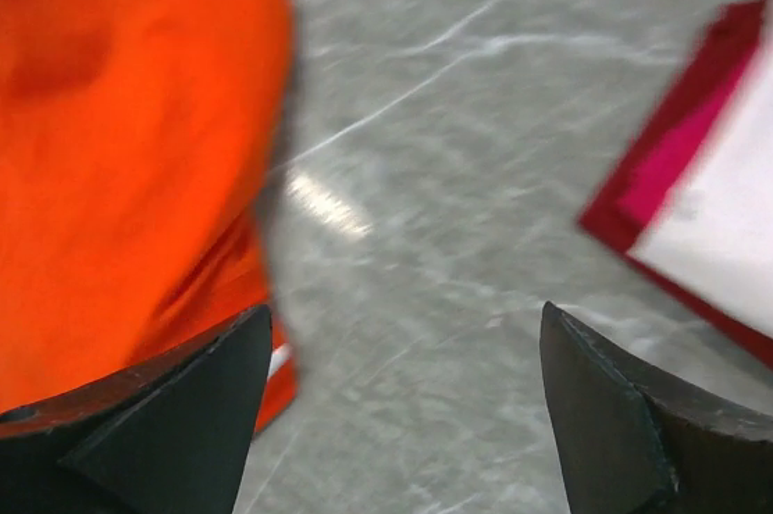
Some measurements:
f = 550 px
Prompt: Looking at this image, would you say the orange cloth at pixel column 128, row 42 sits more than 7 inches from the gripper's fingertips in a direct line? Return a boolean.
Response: True

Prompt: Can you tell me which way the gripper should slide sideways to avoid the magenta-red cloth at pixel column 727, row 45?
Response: left

